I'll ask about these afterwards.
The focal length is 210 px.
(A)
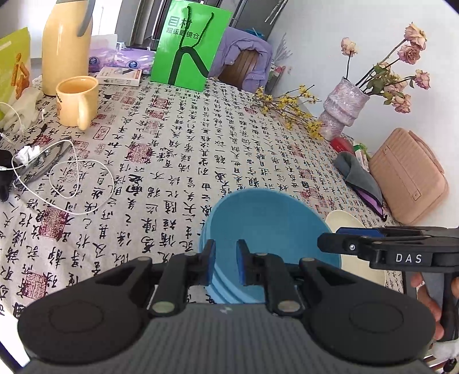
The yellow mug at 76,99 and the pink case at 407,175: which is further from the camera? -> the pink case
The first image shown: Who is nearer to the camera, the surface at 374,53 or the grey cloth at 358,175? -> the grey cloth at 358,175
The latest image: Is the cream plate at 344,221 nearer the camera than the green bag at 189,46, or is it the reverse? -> the cream plate
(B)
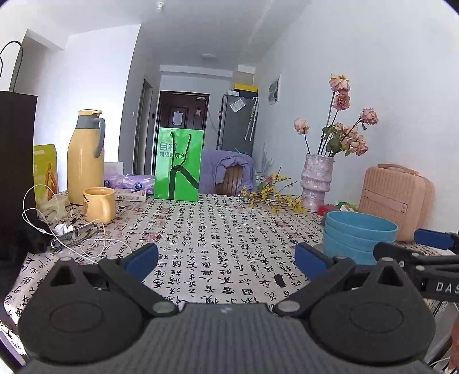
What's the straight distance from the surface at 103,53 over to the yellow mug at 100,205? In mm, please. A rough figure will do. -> approx. 3128 millimeters
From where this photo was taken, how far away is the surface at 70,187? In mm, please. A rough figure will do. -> approx. 568 millimeters
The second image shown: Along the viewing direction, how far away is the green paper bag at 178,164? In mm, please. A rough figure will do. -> approx. 774 millimeters
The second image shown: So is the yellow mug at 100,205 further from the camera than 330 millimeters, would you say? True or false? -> true
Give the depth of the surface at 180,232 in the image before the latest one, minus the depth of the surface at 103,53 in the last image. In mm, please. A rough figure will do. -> -1986 millimeters
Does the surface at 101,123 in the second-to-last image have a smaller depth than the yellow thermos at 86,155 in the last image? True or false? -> true
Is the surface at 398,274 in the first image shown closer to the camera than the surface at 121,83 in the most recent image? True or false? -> true
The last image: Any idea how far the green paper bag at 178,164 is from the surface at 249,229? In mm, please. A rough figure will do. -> approx. 365 millimeters
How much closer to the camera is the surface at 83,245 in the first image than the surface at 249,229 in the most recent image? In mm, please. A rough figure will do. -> 376 millimeters
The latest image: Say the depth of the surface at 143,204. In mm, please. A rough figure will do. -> approx. 691 millimeters
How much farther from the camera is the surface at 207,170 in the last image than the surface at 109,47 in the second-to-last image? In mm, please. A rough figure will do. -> 971 millimeters
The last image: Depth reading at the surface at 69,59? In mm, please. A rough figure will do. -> approx. 2176 millimeters
